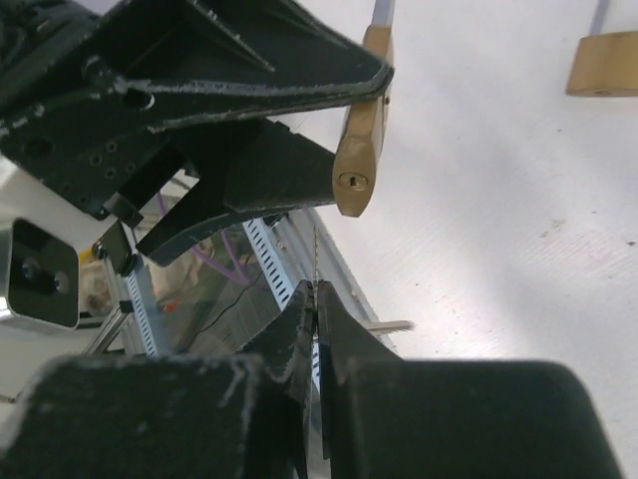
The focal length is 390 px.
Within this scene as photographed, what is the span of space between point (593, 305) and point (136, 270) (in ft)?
2.630

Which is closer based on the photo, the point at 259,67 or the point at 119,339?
the point at 259,67

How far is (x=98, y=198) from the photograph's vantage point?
0.161m

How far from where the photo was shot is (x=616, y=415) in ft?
0.988

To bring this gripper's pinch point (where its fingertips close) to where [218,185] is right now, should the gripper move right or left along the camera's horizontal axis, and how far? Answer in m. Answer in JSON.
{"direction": "left", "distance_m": 0.052}

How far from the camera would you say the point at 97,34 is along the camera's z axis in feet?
0.396

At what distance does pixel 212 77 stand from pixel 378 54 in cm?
6.0

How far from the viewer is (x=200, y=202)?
200 millimetres

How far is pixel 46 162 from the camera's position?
0.122 metres

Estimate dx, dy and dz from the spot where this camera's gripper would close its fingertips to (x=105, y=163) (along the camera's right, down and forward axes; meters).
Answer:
(-0.086, -0.050, 0.006)

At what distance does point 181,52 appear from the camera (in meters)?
0.137

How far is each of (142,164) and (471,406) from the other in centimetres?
17.4

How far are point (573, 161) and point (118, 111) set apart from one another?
13.76 inches

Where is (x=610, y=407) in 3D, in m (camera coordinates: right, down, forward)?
(0.229, 0.131, 0.304)

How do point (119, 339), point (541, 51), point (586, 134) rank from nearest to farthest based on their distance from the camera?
point (586, 134), point (541, 51), point (119, 339)

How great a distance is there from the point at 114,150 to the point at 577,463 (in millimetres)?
172

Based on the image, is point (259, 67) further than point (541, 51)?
No

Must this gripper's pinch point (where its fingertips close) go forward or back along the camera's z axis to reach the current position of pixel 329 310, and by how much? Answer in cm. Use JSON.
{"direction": "back", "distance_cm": 4.1}

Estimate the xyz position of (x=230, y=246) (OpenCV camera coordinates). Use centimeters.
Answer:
(-14.4, 0.8, 62.1)

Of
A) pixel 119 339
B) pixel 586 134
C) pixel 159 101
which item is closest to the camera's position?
pixel 159 101

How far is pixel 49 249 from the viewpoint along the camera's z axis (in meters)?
0.167

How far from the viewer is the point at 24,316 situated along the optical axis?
0.149m

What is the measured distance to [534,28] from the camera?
0.354 m

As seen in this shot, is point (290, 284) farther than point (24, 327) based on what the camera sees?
Yes

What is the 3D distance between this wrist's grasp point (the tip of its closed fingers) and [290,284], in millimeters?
387

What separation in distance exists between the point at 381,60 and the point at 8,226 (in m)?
0.153

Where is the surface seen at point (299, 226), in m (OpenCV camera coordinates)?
(-0.029, -0.022, 0.530)
